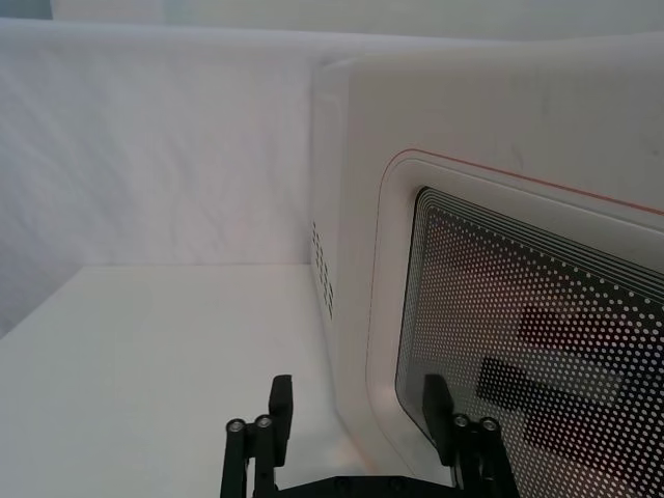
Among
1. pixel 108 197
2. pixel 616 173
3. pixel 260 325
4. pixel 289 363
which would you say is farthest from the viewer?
pixel 108 197

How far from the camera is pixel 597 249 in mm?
116

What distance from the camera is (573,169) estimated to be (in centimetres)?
11.2

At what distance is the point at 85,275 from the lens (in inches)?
20.48

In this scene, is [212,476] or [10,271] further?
[10,271]

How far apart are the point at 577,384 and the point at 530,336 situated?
2.1 cm

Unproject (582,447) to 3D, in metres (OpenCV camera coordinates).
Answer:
(0.080, 0.064, 0.132)

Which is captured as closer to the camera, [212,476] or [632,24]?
[212,476]

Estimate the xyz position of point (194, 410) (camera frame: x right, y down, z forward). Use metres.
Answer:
(-0.110, 0.126, 0.319)

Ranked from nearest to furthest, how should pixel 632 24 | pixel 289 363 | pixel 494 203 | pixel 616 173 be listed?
pixel 616 173 → pixel 494 203 → pixel 289 363 → pixel 632 24

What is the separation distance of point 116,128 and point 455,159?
0.47m

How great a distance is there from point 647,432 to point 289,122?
46.7cm

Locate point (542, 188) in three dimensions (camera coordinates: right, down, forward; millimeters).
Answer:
(62, -18, 122)

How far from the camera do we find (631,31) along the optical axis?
0.63 meters

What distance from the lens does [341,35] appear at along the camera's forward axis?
1.577ft

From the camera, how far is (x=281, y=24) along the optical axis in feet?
1.82

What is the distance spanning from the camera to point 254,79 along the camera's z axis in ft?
1.58

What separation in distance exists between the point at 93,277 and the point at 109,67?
9.90 inches

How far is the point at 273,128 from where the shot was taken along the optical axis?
1.665ft

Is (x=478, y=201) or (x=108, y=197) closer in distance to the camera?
(x=478, y=201)

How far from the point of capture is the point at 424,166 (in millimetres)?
176

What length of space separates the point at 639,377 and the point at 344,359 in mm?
184

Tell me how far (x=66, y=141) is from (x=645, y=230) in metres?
0.57
